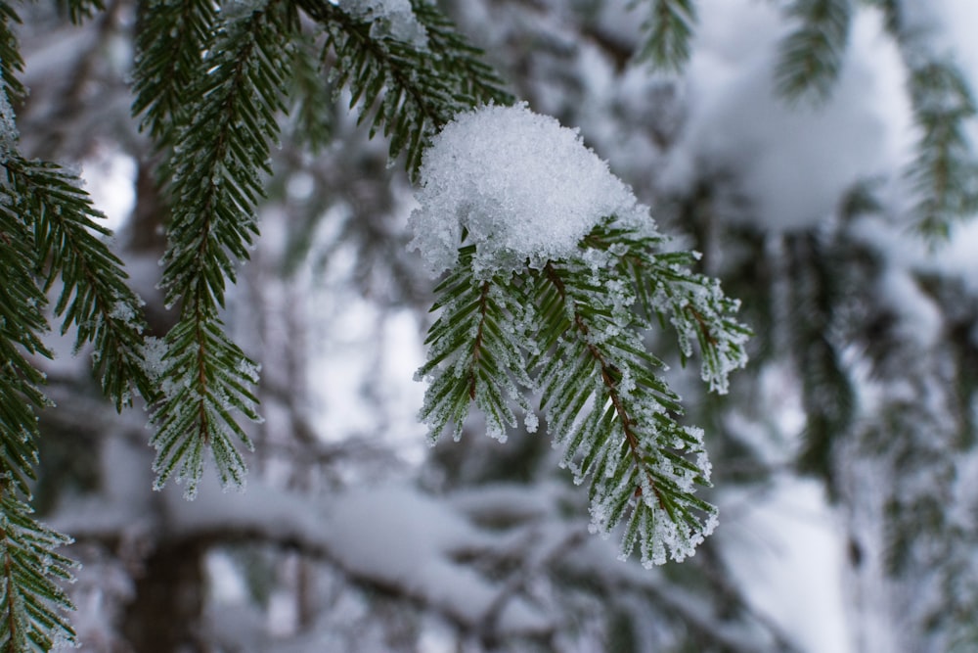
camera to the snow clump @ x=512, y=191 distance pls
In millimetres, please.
218 millimetres
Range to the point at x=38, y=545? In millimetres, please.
193 millimetres
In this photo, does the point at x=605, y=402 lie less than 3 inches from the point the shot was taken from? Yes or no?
no
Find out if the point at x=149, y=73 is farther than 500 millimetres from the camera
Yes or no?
no
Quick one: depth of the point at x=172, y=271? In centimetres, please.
21.4 centimetres
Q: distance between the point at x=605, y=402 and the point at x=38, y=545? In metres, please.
0.138 metres
